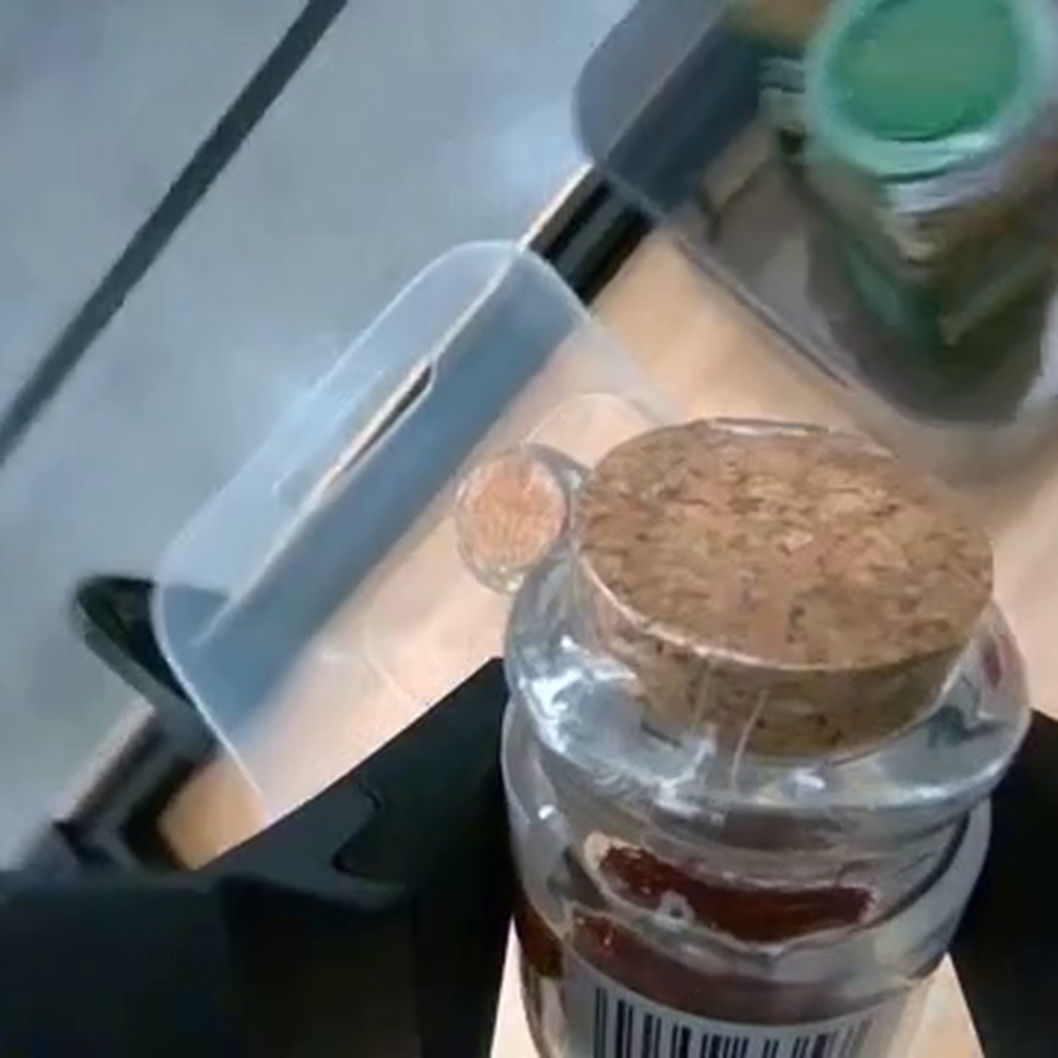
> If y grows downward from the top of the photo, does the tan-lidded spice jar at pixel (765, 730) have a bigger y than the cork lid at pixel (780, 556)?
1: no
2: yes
2
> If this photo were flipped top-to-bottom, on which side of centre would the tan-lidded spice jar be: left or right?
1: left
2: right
2
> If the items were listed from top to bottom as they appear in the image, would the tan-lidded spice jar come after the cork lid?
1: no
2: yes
2
